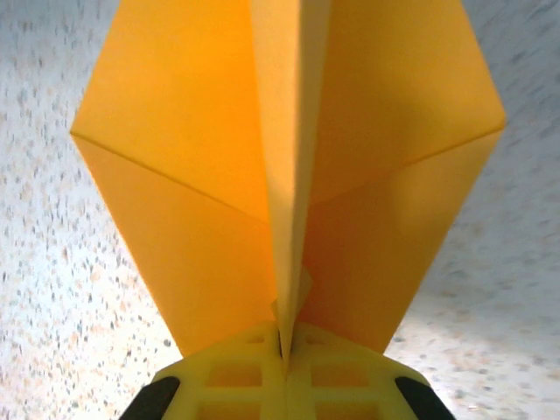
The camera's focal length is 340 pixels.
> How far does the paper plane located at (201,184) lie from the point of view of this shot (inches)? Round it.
Roughly 3 inches from the viewpoint.
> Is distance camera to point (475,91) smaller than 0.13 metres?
Yes
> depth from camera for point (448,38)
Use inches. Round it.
Depth: 3 inches.
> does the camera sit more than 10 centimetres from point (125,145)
No
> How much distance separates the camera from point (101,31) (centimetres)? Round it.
Looks like 15 centimetres.
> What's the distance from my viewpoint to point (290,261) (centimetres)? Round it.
Looks like 6 centimetres.
